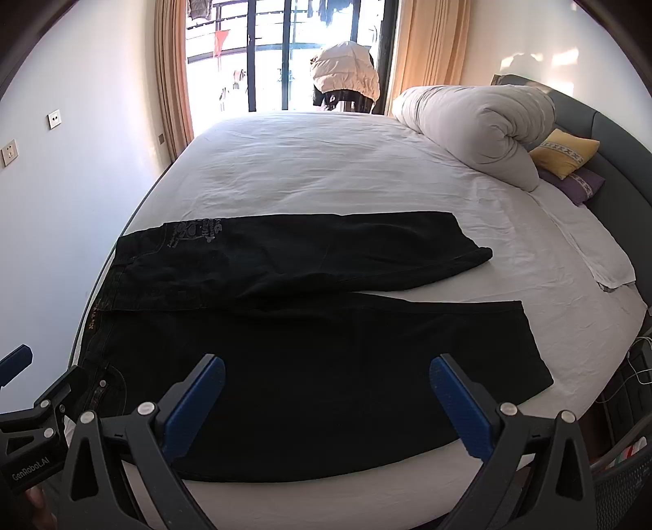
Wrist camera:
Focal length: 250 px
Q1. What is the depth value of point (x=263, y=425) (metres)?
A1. Approx. 0.236 metres

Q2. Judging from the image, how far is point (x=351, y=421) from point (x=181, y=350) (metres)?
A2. Approx. 0.227 metres

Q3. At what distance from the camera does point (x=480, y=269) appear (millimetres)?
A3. Approx. 440 millimetres

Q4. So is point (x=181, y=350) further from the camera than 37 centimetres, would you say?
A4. No

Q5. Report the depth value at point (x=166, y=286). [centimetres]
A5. Approx. 32.7 centimetres

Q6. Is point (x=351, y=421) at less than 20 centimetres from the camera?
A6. No

